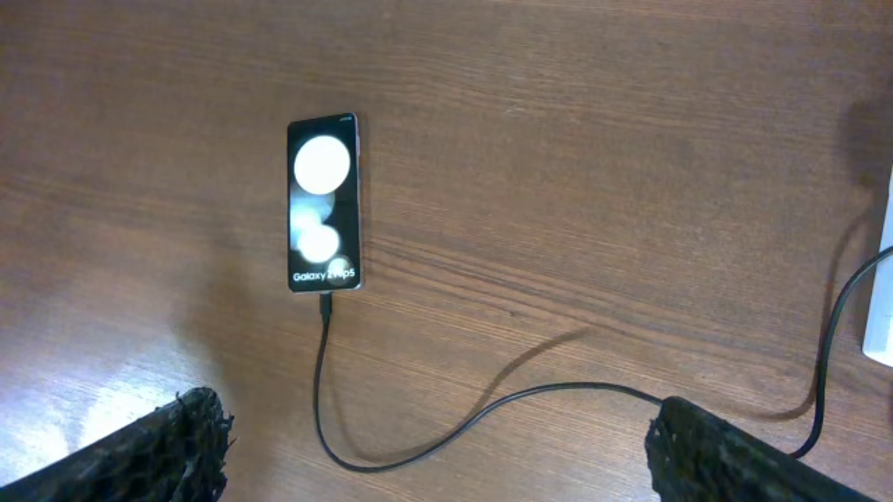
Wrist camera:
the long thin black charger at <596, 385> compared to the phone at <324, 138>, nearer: long thin black charger
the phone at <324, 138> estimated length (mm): 164
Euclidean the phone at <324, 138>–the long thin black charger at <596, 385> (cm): 32
